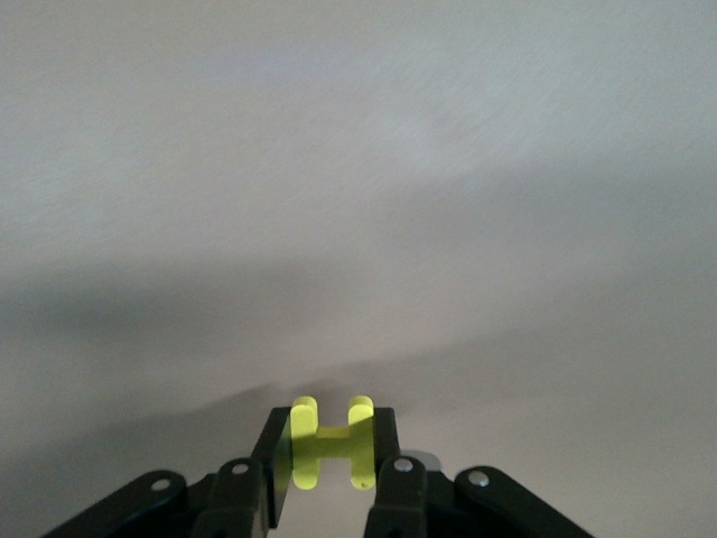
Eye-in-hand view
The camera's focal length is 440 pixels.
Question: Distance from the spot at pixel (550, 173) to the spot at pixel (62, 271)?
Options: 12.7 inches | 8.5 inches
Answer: 8.5 inches

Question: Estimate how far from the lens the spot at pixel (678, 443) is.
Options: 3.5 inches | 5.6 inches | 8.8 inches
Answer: 8.8 inches

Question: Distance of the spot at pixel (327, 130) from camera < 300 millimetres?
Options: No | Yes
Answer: Yes

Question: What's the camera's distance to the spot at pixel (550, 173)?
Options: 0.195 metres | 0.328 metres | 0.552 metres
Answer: 0.195 metres

